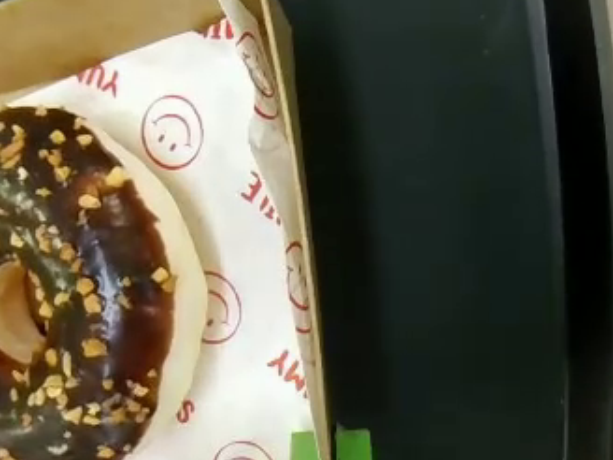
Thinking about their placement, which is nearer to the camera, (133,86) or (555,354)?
(133,86)

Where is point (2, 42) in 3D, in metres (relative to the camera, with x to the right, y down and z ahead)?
(-0.073, -0.047, 0.149)

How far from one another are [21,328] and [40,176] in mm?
41

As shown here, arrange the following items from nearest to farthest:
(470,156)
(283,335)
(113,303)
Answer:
(113,303) → (283,335) → (470,156)

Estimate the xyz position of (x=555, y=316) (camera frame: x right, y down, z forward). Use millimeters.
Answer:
(69, 23, 178)

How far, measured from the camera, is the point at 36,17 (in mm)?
142

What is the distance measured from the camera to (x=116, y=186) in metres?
0.133

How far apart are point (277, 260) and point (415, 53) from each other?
70 millimetres

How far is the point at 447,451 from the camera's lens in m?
0.187

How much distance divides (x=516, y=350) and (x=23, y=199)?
133 millimetres

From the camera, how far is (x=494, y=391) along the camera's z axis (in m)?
0.183

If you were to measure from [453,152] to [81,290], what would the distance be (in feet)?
0.334

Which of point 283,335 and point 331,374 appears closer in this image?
point 283,335

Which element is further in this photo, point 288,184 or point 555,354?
point 555,354

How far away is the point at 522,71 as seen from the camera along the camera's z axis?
172 mm

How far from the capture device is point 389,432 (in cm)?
18.9

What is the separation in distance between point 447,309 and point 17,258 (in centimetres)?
11.2

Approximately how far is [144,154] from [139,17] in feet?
0.103

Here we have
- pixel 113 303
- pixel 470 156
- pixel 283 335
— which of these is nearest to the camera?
pixel 113 303

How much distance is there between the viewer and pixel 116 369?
131 millimetres

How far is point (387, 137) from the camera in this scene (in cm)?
17.9

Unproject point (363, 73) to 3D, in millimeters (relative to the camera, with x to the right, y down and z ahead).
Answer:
(15, -42, 178)

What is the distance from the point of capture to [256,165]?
0.146 metres
